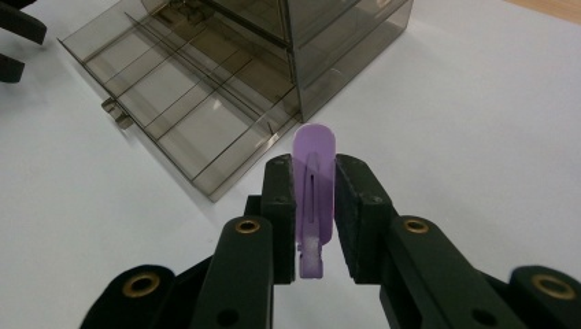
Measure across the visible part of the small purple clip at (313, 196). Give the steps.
Actual size ~ 4.7 cm
Edge pixels: (313, 124), (313, 277)
Size in the image = 277 - 124 = 153 px
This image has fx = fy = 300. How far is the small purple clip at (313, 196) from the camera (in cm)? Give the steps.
Depth = focal length * actual size / size in the image = 300 * 4.7 / 153 = 9.2 cm
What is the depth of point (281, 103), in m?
0.201
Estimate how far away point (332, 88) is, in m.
0.222
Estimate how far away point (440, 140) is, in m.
0.205
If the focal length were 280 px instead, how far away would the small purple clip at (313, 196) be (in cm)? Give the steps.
Depth = focal length * actual size / size in the image = 280 * 4.7 / 153 = 8.6 cm
